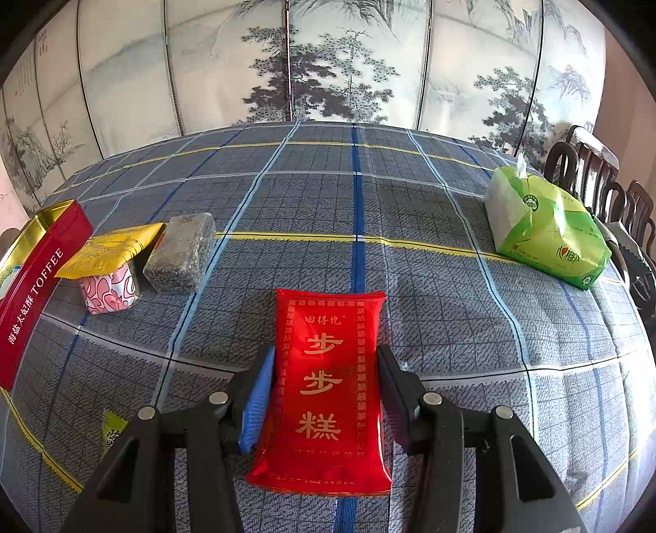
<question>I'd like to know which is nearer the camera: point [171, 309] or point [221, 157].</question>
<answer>Point [171, 309].</answer>
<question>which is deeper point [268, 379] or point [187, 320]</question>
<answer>Point [187, 320] is further.</answer>
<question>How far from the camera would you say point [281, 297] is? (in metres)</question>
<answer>Its depth is about 0.135 m.</answer>
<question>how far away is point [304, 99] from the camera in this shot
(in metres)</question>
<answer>Close to 0.717 m.</answer>
